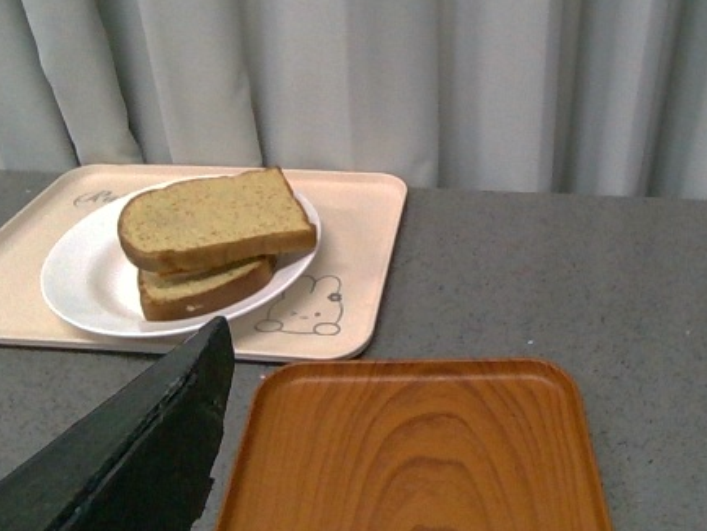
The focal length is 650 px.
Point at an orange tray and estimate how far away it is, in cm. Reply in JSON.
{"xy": [377, 465], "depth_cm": 39.9}
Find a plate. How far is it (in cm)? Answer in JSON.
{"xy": [87, 277], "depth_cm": 55.5}
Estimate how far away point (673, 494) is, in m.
0.382
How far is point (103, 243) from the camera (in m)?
0.591
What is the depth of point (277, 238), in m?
0.496
